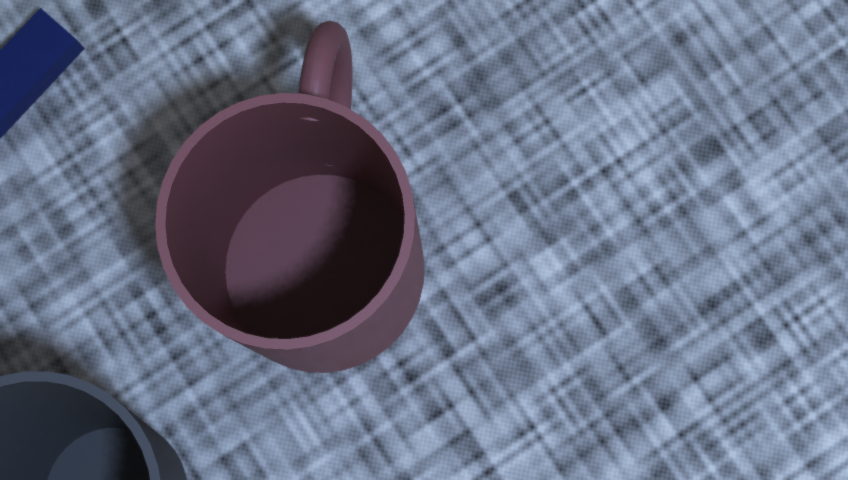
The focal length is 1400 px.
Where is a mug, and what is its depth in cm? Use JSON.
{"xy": [295, 222], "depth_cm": 52.2}
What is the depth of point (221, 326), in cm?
40.9
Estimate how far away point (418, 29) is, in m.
0.54
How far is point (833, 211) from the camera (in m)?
0.52
